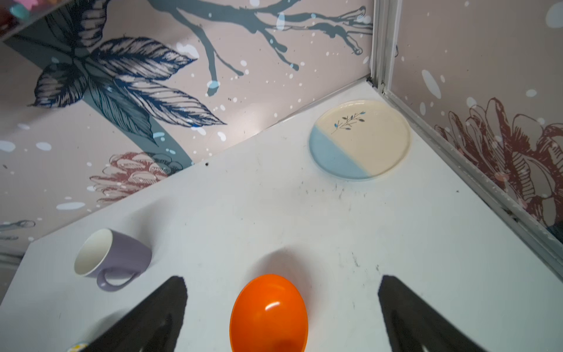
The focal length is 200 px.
Can you tell if the cream-and-blue plate seen at (359,138) is more than 100 centimetres away from the camera? Answer yes or no.
No
What's the camera's distance to the spot at (195,284) (centimetres)?
38.5 centimetres
Estimate depth: the spot at (257,246). (in centimetres)
38.7 centimetres
How far off is the spot at (212,37) from whoever took this picture (centimetres)?
41.8 centimetres
From the spot at (67,300), how far is the cream-and-blue plate seen at (359,138) (centimetres)?
75.1 centimetres
